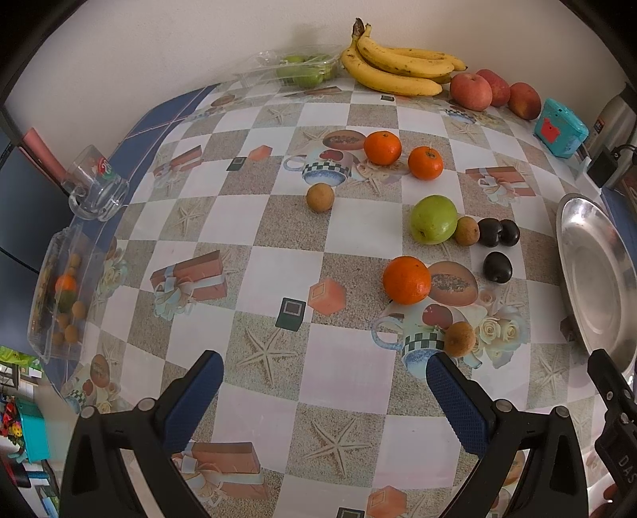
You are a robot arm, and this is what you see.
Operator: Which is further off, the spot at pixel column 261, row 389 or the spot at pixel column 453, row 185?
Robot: spot at pixel column 453, row 185
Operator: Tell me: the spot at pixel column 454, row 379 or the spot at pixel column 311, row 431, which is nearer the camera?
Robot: spot at pixel column 454, row 379
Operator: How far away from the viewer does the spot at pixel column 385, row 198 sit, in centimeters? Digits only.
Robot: 22.3
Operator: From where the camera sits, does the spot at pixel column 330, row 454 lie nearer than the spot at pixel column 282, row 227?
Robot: Yes.
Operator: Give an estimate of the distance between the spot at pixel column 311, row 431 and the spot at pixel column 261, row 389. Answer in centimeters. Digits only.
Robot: 5.1
